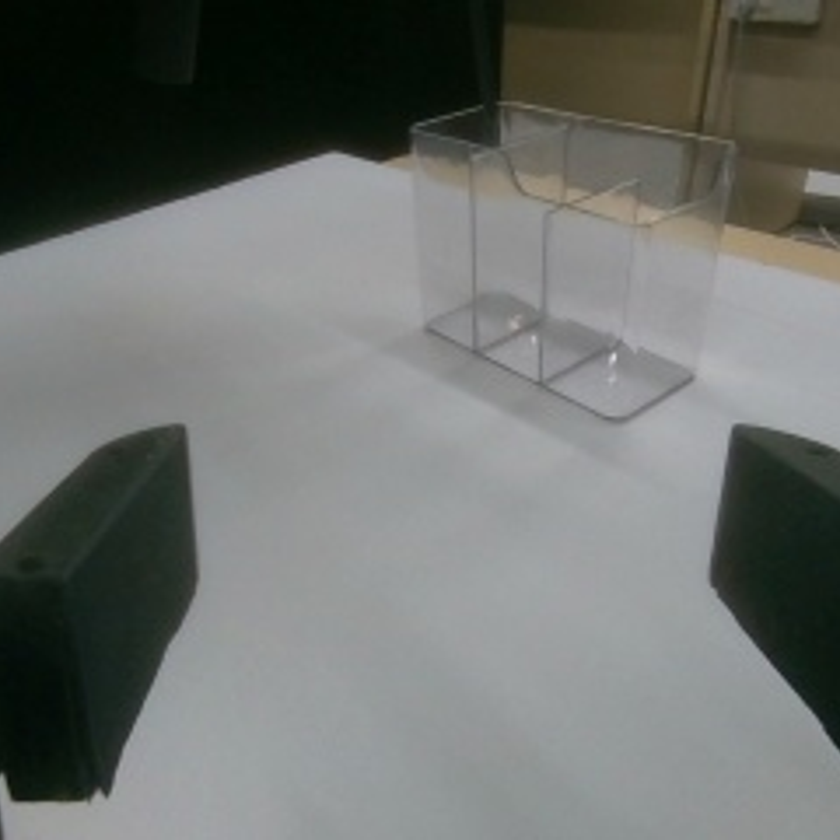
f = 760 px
Is the width of the organiser above 3 inches?
Yes

In this picture, how far from the camera is the organiser?
Its depth is about 11.3 inches.

